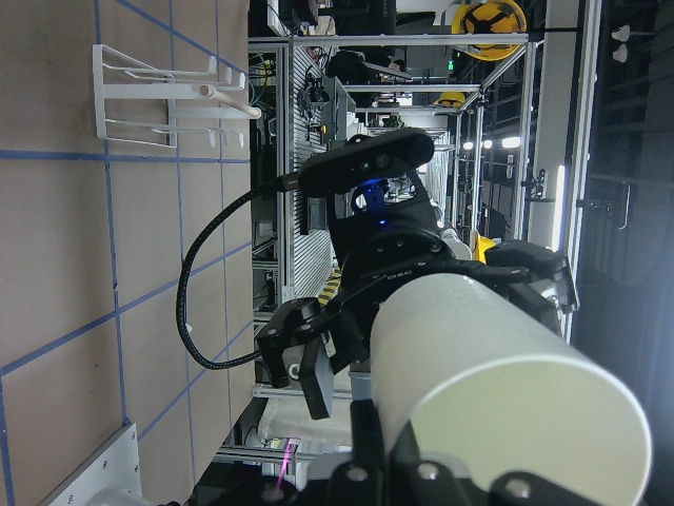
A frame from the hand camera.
point (180, 175) compared to point (125, 380), nearer:
Point (125, 380)
point (389, 241) compared to point (491, 44), nearer:
Point (389, 241)
point (368, 181) compared to point (571, 199), nearer:
Point (368, 181)
distance between point (571, 199) and point (389, 241):
48.4 in
point (349, 230) depth from viewpoint:
11.6 in
spatial distance point (349, 230) to point (491, 44):
70.4 in
point (368, 181) to point (125, 380) straight line:
26.6 in
